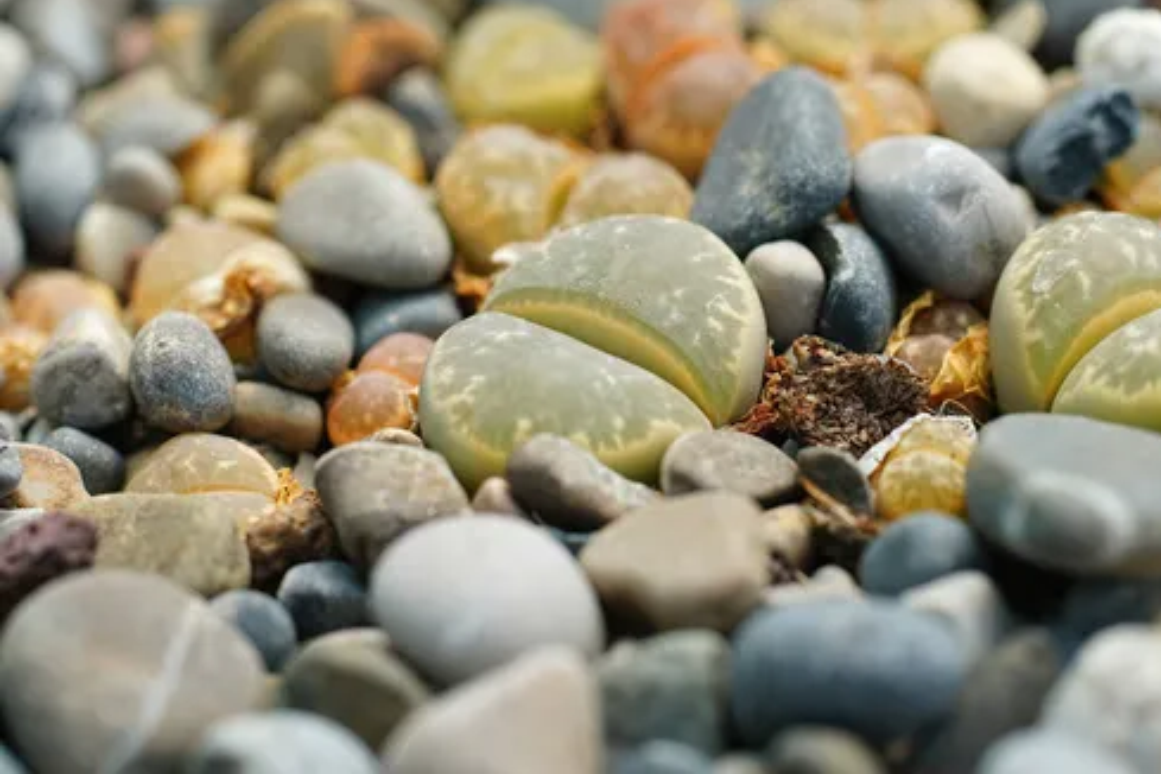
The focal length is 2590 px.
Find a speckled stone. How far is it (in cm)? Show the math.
Position in the image: (775, 162)
Edges: (727, 243), (825, 79)
Span in the image = sqrt((825 - 727)^2 + (243 - 79)^2) = 191 px
Real span ≈ 1.7 cm
Depth = focal length * real span / span in the image = 2590 * 1.7 / 191 = 23.1 cm
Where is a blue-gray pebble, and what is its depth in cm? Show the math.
Position in the image: (844, 670)
Edges: (732, 675), (965, 665)
Span in the image = sqrt((965 - 732)^2 + (675 - 665)^2) = 233 px
Real span ≈ 1.6 cm
Depth = focal length * real span / span in the image = 2590 * 1.6 / 233 = 17.8 cm
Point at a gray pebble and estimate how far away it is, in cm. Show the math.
Position in the image: (939, 212)
Edges: (865, 150), (1003, 264)
Span in the image = sqrt((1003 - 865)^2 + (264 - 150)^2) = 179 px
Real span ≈ 1.6 cm
Depth = focal length * real span / span in the image = 2590 * 1.6 / 179 = 23.2 cm
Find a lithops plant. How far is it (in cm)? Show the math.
Position in the image: (599, 350)
Edges: (421, 414), (756, 293)
Span in the image = sqrt((756 - 421)^2 + (414 - 293)^2) = 356 px
Real span ≈ 3.0 cm
Depth = focal length * real span / span in the image = 2590 * 3.0 / 356 = 21.8 cm
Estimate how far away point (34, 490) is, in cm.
21.6
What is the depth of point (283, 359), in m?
0.231
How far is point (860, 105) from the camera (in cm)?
25.1
